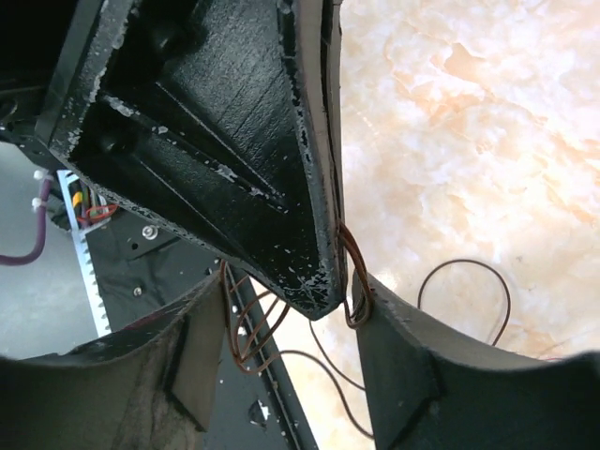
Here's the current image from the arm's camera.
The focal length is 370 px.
[request] Camera-to-spot at (464, 146) range?
[reply] 297 mm
[request] Check: the spot at (513, 256) nearer than 100 mm to camera? True or false?
[reply] false
[request] The spot at (85, 298) further away than the spot at (493, 262)? True or false?
[reply] true
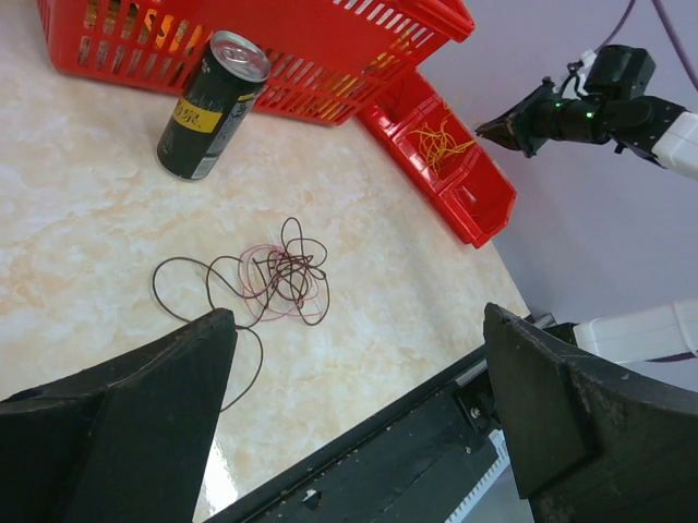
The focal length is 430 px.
[request] Camera-to-spot at (334, 376) range?
[reply] 455 mm
[request] Check: the spot at (348, 234) nearer than 280 mm to camera? True or false?
[reply] false
[request] The spot at (73, 440) further away than the spot at (390, 389)? True or false?
[reply] false
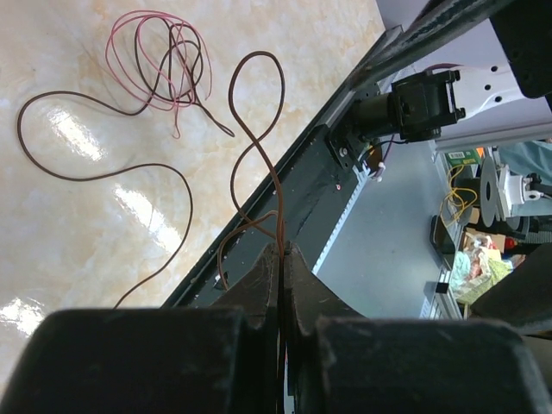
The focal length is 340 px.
[request] Camera-to-spot at (57, 65) range?
[reply] 234 mm
[request] Check: the spot at (497, 311) nearer than 60 mm to camera? True or false?
[reply] false
[request] The spot at (410, 201) further away than the spot at (451, 147)? True or false?
[reply] false
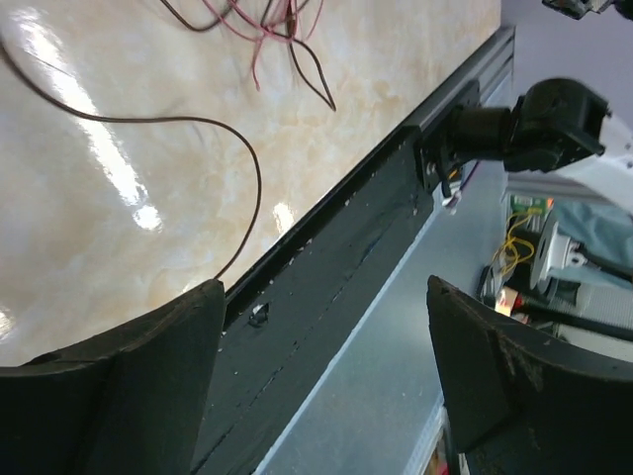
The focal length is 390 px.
[request] Camera-to-spot at (151, 193) range?
[reply] 184 mm
[request] Check: the spot at (173, 67) nearer than 100 mm to camera? True or false?
[reply] false
[request] The spot at (581, 279) further away than the spot at (380, 309)? True or false?
[reply] true
